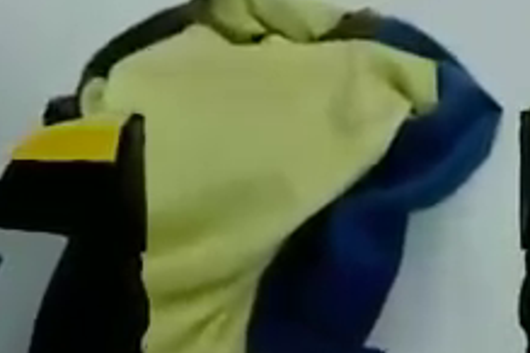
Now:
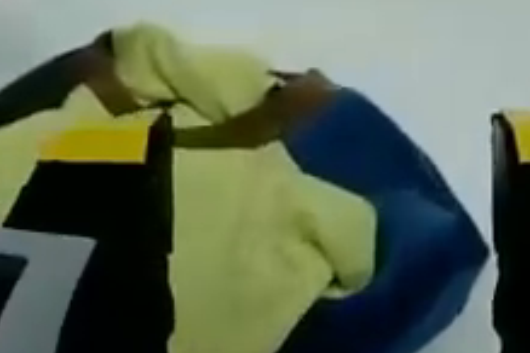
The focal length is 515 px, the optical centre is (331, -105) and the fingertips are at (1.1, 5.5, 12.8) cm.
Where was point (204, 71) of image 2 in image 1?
[293, 7]
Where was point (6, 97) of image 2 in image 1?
[131, 36]
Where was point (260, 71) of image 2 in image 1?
[332, 7]
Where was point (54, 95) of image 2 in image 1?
[167, 34]
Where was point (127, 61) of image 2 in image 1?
[224, 6]
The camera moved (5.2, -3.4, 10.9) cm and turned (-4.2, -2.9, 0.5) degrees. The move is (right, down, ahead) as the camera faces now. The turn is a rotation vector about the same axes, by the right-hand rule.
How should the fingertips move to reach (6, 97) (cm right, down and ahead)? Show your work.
Same point in image 1: (131, 36)
Lens distortion: too large to triangulate
Estimated depth ≈ 22.6 cm
Right of the camera ≈ -18.0 cm
Down from the camera ≈ 11.2 cm
From the fingertips = (right, down, depth) - fingertips = (-18.0, 11.2, 22.6) - (1.1, 5.5, 12.8) = (-19.1, 5.7, 9.8) cm
Is that point where the fingertips would close? no
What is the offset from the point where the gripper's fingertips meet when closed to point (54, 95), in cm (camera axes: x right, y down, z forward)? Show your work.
Same point in image 1: (167, 34)
Lens distortion: too large to triangulate
Estimated depth ≈ 22.9 cm
Right of the camera ≈ -14.7 cm
Down from the camera ≈ 10.6 cm
From the fingertips = (right, down, depth) - fingertips = (-14.7, 10.6, 22.9) - (1.1, 5.5, 12.8) = (-15.8, 5.1, 10.1) cm
Is that point where the fingertips would close? no
